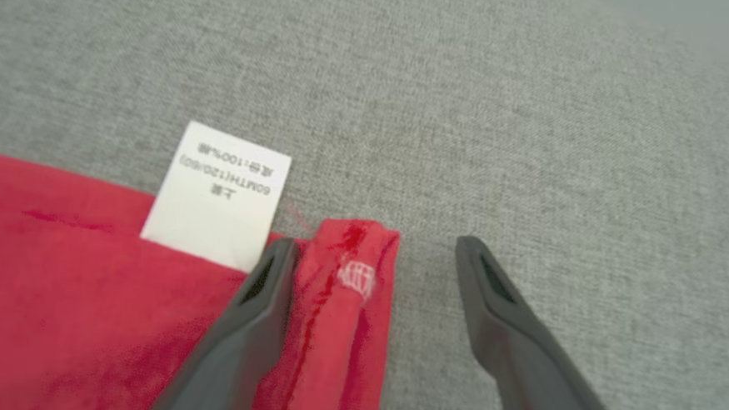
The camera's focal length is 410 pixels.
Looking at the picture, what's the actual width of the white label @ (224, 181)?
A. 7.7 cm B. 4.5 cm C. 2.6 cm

C

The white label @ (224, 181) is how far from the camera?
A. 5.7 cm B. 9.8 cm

B

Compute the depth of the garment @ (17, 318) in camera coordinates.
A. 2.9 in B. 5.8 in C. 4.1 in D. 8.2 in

A

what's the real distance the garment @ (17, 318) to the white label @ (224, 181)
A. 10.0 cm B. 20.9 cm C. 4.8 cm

C

